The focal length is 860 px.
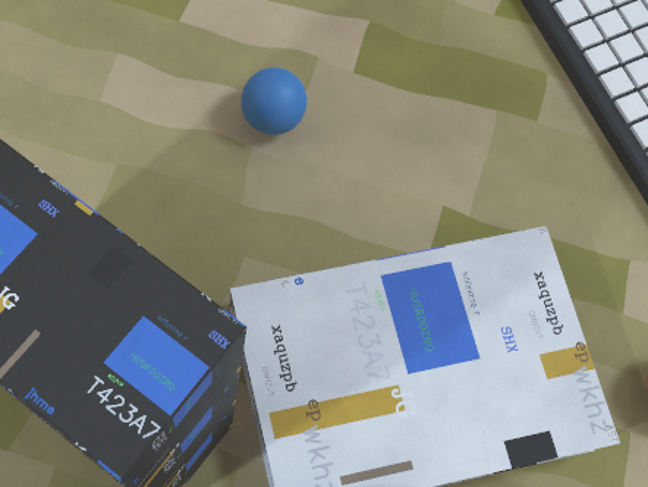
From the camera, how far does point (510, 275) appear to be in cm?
48.9

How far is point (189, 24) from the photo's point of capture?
559 millimetres

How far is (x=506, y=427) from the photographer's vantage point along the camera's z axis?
0.46 meters

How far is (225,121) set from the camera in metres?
0.54

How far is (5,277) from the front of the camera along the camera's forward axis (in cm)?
27.0

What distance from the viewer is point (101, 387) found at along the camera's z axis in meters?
0.26

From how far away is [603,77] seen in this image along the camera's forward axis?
56.1 cm

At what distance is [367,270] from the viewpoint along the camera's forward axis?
0.48 meters

